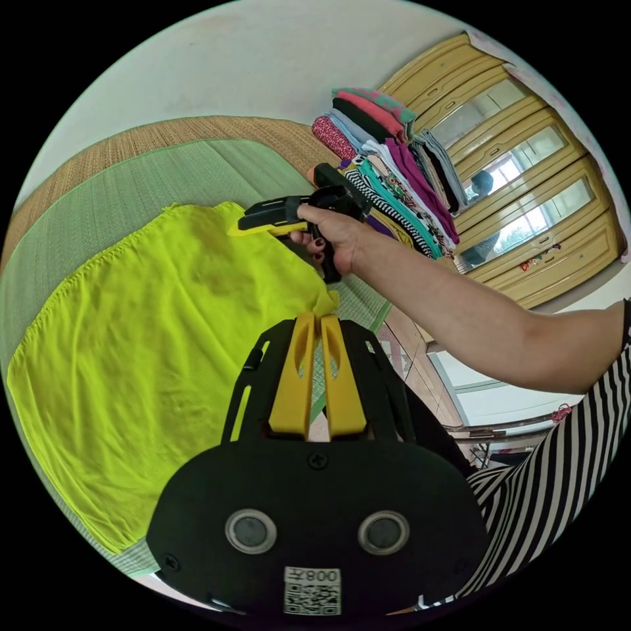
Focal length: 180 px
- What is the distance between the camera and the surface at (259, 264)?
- 335 mm
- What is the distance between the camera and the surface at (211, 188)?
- 354 mm
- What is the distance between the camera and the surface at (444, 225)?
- 474 mm
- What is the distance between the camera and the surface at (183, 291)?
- 253 mm
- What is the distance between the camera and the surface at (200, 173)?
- 346 mm
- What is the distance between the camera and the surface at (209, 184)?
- 354 mm
